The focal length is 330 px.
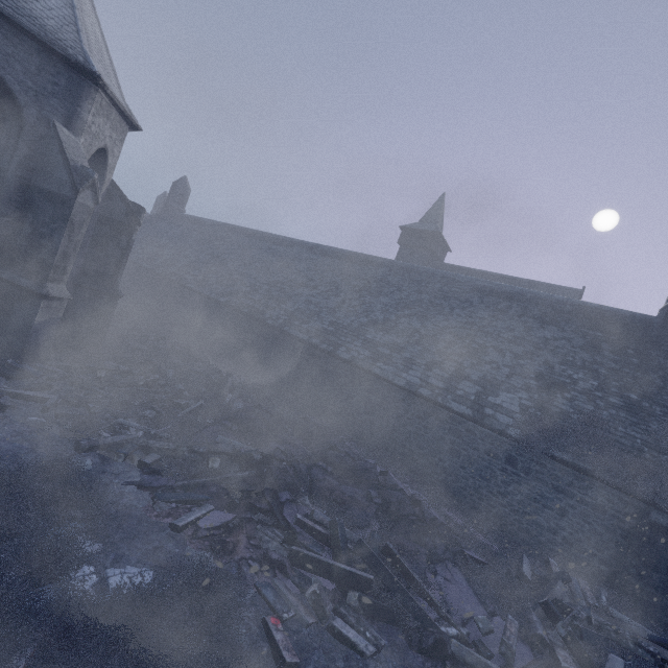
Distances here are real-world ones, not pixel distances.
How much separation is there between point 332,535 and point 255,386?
348 inches

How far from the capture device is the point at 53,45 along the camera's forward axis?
24.0ft

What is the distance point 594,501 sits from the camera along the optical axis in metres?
9.03

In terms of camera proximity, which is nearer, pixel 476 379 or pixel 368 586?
pixel 368 586

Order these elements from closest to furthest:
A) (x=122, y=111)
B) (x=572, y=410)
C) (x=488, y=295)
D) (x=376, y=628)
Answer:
(x=376, y=628) < (x=122, y=111) < (x=572, y=410) < (x=488, y=295)

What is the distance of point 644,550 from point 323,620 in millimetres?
8473

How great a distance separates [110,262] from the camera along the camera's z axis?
11078 mm

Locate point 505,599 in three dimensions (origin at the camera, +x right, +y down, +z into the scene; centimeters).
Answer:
(343, 530, 667)

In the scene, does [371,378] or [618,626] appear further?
[371,378]

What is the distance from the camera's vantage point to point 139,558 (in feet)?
15.4

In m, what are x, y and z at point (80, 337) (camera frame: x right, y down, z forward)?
(-8.37, 0.12, 11.05)

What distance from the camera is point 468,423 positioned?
1109 cm

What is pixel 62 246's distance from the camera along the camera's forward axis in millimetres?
7957

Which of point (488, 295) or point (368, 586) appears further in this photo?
point (488, 295)

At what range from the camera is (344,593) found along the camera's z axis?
5.38 metres

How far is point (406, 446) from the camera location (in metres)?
12.0

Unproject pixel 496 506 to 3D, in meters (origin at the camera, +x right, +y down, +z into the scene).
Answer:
(4.97, 5.29, 10.23)

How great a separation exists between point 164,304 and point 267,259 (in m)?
7.62

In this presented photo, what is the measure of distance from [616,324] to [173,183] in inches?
1594

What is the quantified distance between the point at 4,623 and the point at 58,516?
152cm

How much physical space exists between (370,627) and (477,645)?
189 cm

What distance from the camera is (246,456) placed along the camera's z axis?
7.49 m

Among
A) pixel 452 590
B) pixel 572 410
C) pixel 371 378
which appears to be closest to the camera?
pixel 452 590
